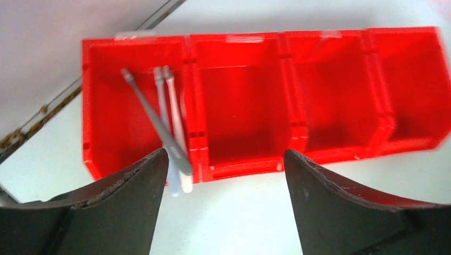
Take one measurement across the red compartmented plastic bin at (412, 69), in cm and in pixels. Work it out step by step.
True size ≈ 18.0 cm
Edges: (406, 27), (416, 150)
Size in the image = √((416 − 406)² + (150 − 27)²) = 123 px
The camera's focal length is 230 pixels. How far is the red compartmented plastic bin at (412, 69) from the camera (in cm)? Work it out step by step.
Distance from the camera = focal length × true size / size in the image = 230 × 18.0 / 123 = 33.7 cm
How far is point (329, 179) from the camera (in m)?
0.09
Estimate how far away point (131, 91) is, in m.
0.33
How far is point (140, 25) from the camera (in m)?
0.39
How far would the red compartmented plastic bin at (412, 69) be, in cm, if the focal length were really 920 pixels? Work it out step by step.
Distance from the camera = focal length × true size / size in the image = 920 × 18.0 / 123 = 134.6 cm
